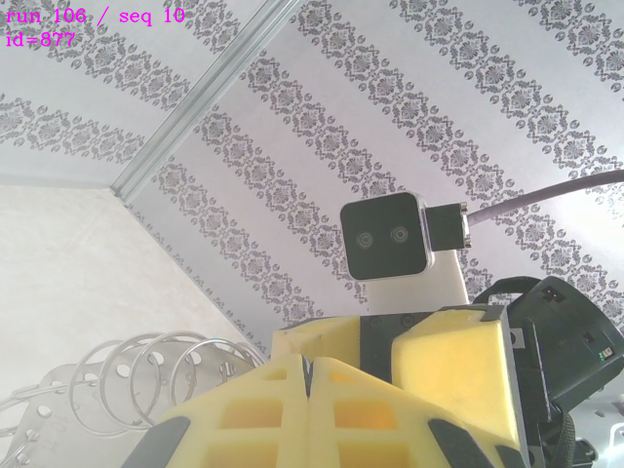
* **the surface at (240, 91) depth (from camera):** 72.1 centimeters
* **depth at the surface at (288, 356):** 9.0 centimeters
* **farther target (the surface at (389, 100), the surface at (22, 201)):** the surface at (389, 100)
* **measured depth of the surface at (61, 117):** 53.1 centimeters
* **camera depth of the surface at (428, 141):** 66.7 centimeters
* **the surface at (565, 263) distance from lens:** 64.4 centimeters
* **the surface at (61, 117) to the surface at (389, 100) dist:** 51.4 centimeters
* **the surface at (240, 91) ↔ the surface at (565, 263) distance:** 65.4 centimeters
